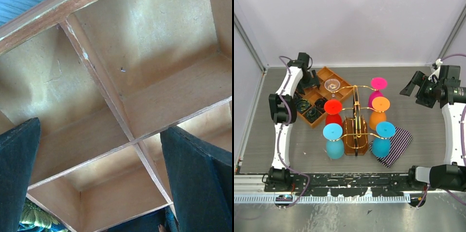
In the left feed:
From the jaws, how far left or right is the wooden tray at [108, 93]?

Lining my fingers up with the wooden tray at [108, 93] takes a sideways move of 0.2 inches to the right.

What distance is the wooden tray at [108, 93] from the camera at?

The photo places the wooden tray at [108, 93] at a depth of 4.5 inches.

